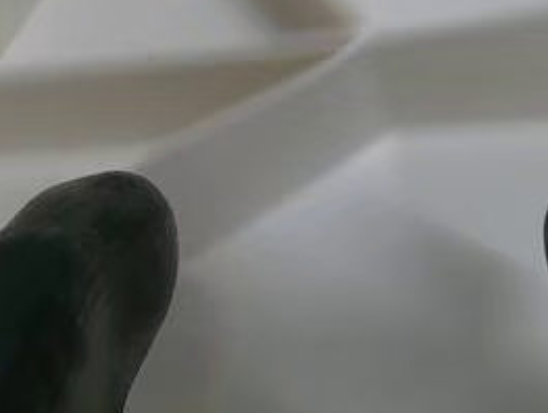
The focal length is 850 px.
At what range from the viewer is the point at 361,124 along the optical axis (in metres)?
0.14

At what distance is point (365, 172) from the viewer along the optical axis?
138mm

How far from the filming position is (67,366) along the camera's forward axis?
67 mm

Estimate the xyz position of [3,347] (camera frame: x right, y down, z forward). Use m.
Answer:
(-0.020, 0.010, 0.064)

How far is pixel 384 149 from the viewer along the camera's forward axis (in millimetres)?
138

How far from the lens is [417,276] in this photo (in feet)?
0.42

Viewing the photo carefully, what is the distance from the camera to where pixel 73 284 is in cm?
7.2

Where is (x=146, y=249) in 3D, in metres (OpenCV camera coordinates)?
(-0.014, 0.004, 0.092)

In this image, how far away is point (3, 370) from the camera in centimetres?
6.2

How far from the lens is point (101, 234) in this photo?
0.08m

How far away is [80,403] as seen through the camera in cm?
7.1
